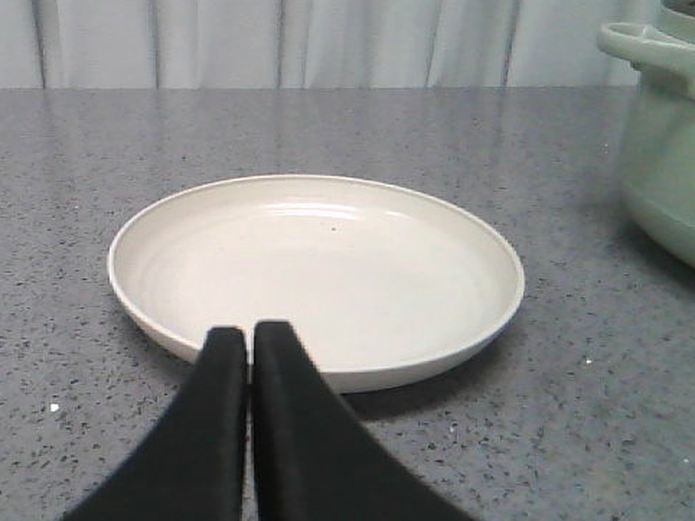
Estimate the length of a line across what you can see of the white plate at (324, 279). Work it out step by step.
True size ≈ 19.0 cm
Endpoints: (116, 235), (511, 319)
Size in pixels = sqrt((511 - 116)^2 + (319 - 235)^2) = 404 px
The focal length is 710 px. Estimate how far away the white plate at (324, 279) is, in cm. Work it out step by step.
Depth = focal length * true size / size in pixels = 710 * 19.0 / 404 = 33.4 cm
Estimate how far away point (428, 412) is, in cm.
28.0
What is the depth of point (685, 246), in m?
0.356
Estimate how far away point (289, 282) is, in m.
0.363
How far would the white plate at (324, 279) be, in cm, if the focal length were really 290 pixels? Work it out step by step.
Depth = focal length * true size / size in pixels = 290 * 19.0 / 404 = 13.6 cm
